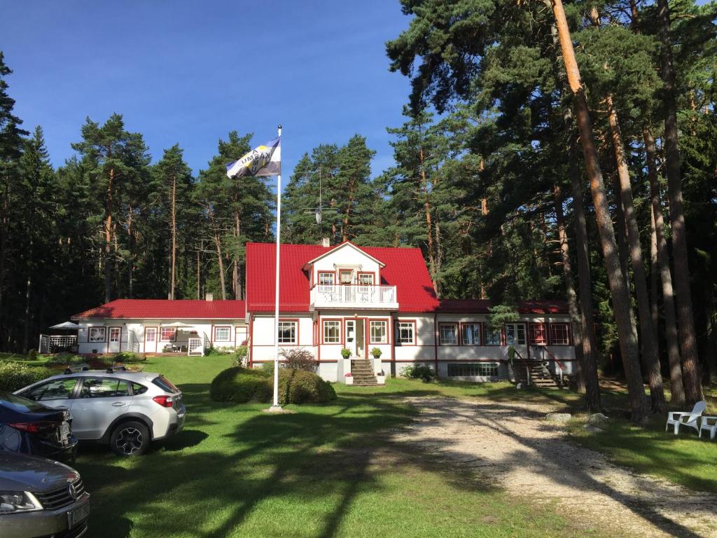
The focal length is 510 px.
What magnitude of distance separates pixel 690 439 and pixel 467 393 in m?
13.5

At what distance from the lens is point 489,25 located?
1605cm

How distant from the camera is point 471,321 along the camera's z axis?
105 feet

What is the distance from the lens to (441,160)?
45.2 meters

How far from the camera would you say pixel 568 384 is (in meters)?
28.8

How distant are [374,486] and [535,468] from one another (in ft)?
10.9

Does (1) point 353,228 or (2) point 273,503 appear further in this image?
(1) point 353,228

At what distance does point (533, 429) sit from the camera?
45.5 ft

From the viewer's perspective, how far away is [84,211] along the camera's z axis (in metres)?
53.9

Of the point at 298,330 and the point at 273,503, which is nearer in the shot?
the point at 273,503

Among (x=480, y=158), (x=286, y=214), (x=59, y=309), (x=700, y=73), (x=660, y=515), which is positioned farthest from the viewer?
(x=286, y=214)

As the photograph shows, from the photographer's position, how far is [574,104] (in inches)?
579

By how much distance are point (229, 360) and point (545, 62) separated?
29131 mm

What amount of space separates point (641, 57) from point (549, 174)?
667 cm

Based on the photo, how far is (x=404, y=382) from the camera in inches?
1107

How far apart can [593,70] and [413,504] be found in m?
13.3

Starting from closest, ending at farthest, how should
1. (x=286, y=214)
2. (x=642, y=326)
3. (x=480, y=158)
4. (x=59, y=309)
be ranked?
1. (x=642, y=326)
2. (x=480, y=158)
3. (x=59, y=309)
4. (x=286, y=214)

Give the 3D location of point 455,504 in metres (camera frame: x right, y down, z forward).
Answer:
(1.35, 3.26, 7.05)

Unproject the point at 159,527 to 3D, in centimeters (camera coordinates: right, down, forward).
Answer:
(-235, 305, 599)

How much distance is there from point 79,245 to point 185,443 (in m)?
50.8

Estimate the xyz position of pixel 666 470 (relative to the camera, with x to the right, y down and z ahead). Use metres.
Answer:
(5.52, 3.61, 9.10)

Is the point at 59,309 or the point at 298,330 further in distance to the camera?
the point at 59,309

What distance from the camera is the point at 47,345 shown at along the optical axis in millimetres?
39094
